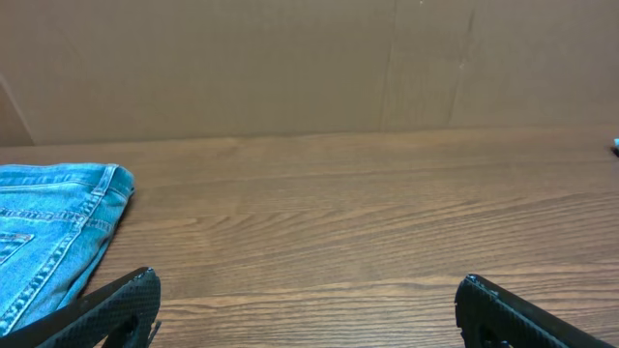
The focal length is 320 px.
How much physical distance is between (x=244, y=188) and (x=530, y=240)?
0.369 metres

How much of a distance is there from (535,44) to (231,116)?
587 millimetres

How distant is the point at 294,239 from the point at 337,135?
30.6 centimetres

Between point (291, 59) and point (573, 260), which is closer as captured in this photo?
point (573, 260)

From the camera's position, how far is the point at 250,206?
41.7cm

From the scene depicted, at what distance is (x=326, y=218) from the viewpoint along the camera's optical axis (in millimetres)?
395

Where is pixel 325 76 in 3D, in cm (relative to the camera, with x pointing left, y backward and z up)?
(-2.7, -57.7, 18.0)

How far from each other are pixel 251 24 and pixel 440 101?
0.384 metres

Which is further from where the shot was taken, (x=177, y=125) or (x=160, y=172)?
(x=177, y=125)

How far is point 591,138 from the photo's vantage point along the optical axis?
60.6cm

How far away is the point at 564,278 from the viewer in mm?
311

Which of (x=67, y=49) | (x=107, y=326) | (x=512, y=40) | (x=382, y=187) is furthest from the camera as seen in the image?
(x=512, y=40)

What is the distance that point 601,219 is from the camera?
1.285 feet

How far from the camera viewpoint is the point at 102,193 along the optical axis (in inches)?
14.05

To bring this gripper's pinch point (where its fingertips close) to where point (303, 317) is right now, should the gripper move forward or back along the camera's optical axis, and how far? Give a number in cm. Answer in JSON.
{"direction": "forward", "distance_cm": 18.0}

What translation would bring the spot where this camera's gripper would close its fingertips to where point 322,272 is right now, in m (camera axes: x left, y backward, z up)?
(-0.013, -0.225, -0.066)

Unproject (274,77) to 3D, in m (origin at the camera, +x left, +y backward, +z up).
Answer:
(0.066, -0.569, 0.176)

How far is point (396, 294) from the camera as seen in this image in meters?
0.296

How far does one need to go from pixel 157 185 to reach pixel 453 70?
0.556m

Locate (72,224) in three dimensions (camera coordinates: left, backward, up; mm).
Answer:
(244, -318, -51)

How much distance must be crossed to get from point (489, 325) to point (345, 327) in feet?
0.687

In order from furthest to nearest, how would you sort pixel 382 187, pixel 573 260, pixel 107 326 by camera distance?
pixel 382 187 > pixel 573 260 > pixel 107 326

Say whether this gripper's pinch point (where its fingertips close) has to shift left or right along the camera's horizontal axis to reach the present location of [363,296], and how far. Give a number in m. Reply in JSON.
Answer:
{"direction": "right", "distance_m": 0.050}

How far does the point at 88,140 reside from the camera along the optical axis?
59.8 cm

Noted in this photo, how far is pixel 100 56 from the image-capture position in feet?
1.727

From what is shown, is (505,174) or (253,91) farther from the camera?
(253,91)

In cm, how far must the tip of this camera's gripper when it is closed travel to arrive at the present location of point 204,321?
21.9
